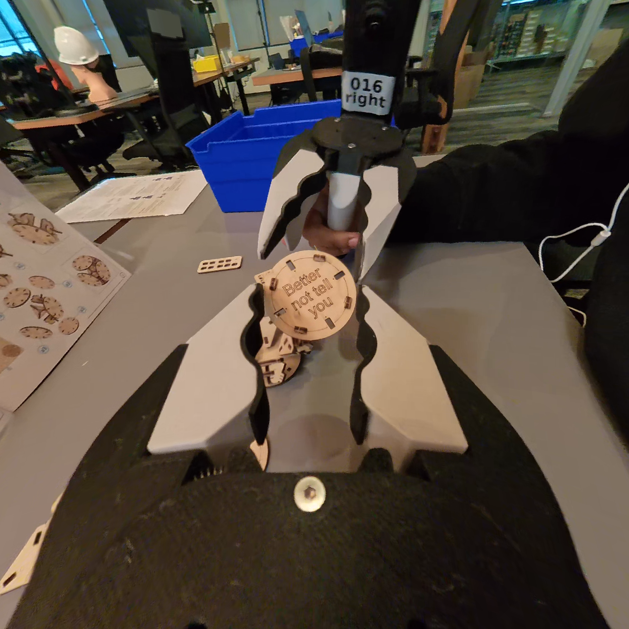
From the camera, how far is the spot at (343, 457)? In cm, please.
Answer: 17.0 centimetres
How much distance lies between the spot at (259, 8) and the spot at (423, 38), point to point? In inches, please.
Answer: 101.7 inches
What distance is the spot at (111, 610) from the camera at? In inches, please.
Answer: 1.5 inches
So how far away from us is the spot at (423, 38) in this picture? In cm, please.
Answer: 388.8 centimetres
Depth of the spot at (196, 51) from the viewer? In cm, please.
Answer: 426.2 centimetres
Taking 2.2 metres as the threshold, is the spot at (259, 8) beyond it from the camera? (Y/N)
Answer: Y
